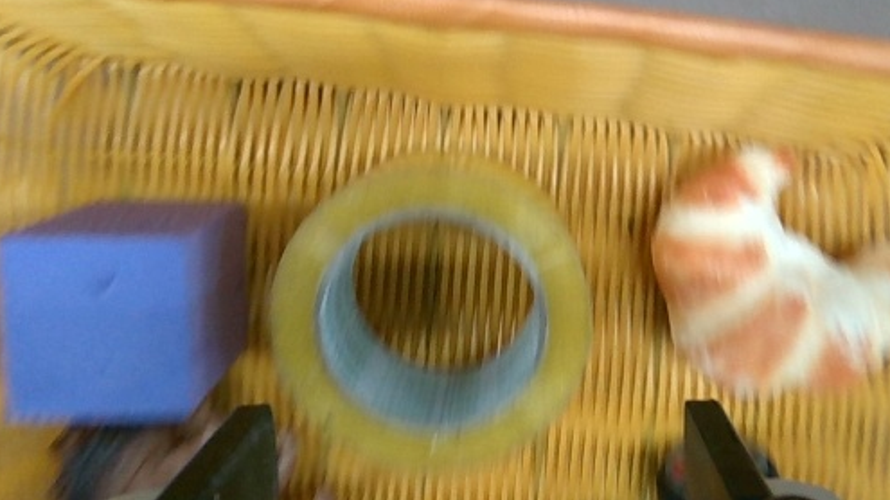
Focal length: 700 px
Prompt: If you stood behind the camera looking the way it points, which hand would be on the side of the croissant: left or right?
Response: right

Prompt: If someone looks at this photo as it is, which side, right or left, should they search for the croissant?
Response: right

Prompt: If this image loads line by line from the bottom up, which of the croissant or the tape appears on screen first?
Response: the tape

